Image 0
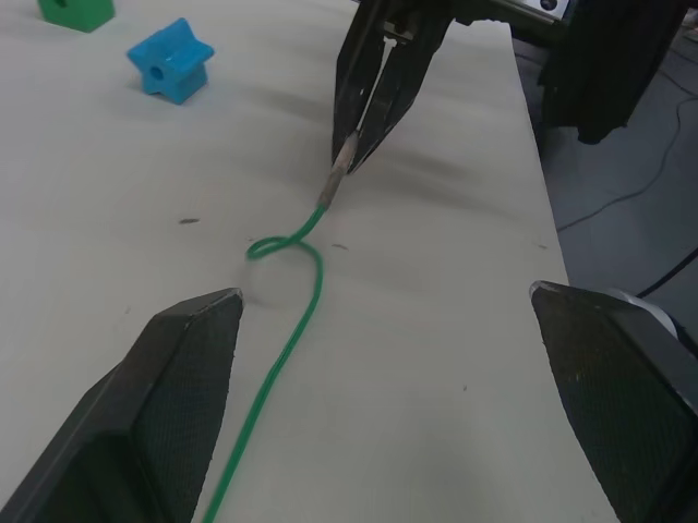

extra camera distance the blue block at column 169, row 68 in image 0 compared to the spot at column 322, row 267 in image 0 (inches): 1.5
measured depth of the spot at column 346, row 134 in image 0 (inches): 6.8
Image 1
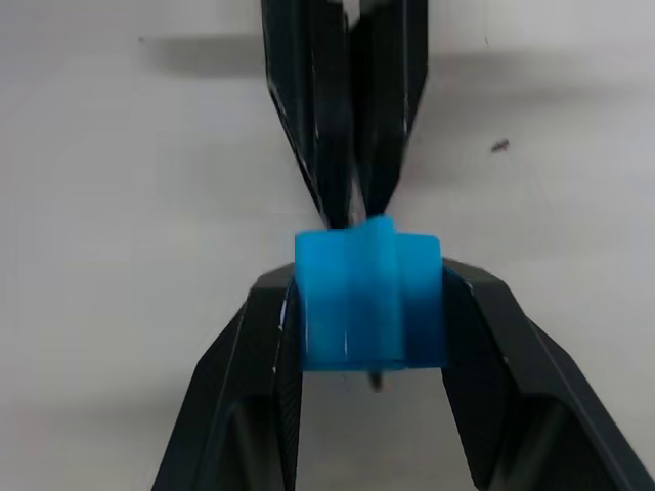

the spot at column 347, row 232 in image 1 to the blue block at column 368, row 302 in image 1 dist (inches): 0.6
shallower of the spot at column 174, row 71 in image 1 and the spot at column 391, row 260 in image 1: spot at column 391, row 260 in image 1
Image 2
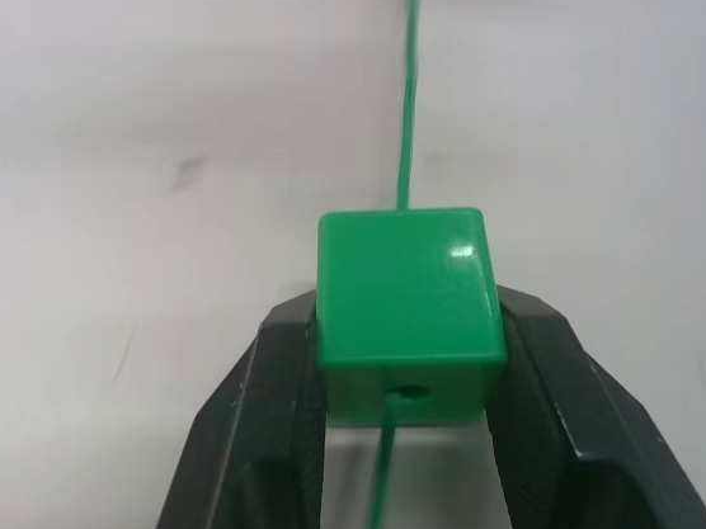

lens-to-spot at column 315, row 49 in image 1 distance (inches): 3.2
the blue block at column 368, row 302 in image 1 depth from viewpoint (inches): 3.0
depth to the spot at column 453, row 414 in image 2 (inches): 3.4
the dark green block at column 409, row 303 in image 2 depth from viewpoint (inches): 3.1
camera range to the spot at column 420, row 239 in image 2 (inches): 3.3
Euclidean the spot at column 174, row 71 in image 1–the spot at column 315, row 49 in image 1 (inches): 2.5
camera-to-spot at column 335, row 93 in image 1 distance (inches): 3.3
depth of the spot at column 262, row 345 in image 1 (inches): 2.5
